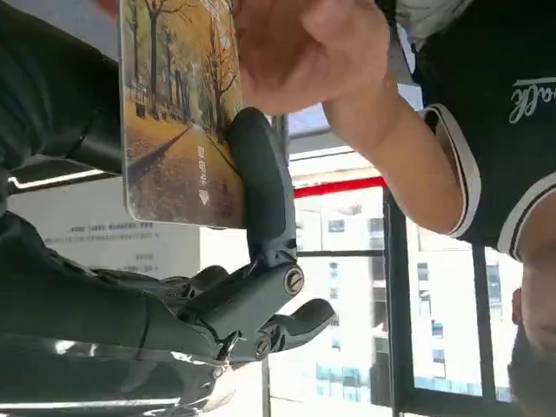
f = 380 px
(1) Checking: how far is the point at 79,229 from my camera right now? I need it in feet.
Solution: 13.9
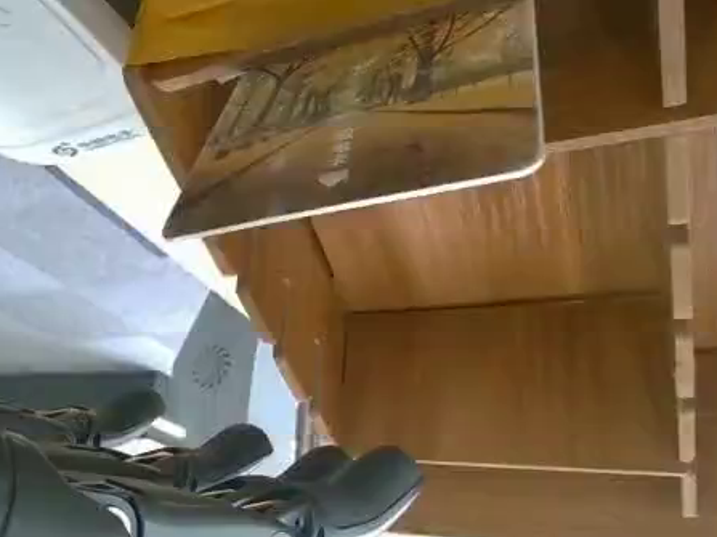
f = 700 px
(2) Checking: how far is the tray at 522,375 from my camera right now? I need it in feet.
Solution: 0.7
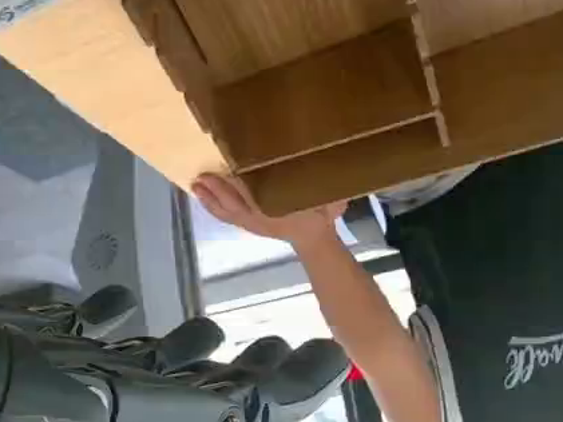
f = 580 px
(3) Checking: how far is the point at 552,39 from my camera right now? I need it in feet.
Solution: 1.0
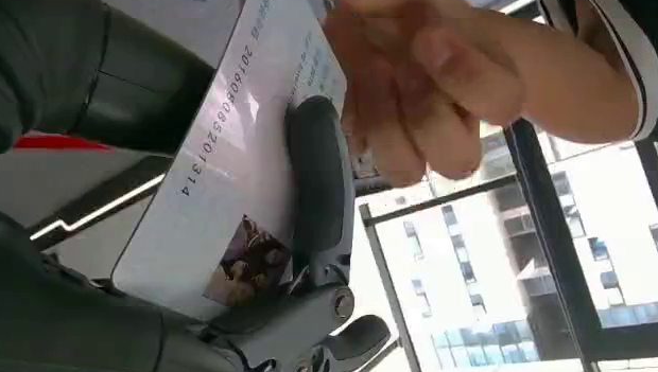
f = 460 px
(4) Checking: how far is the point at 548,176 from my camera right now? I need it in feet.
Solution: 10.7
